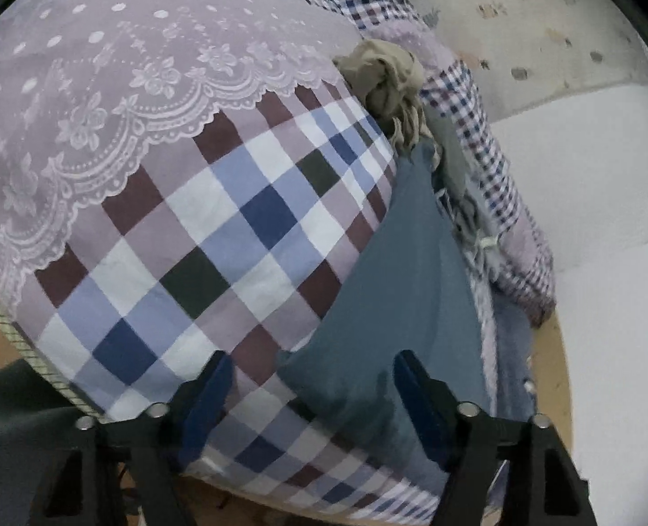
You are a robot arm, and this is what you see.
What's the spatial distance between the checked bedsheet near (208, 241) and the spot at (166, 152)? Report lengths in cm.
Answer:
4.8 cm
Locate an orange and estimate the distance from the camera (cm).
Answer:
No orange visible
